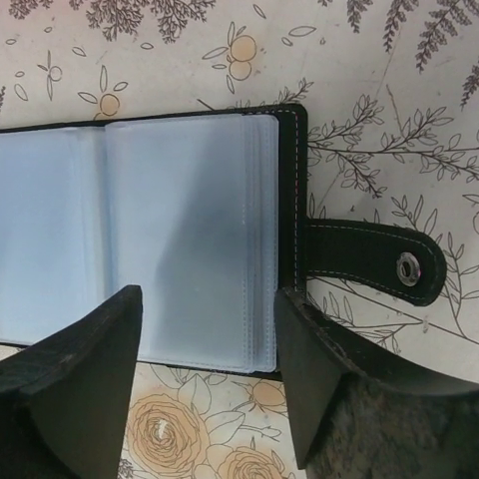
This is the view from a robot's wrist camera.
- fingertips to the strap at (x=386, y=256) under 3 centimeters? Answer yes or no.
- no
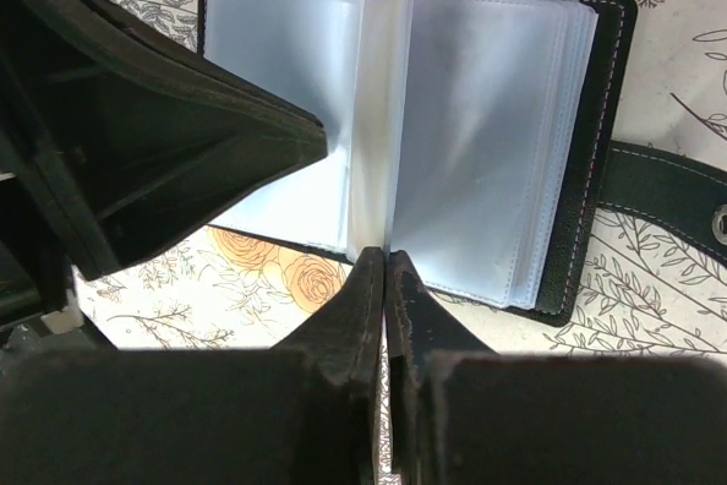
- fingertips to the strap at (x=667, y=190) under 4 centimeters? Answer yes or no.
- no
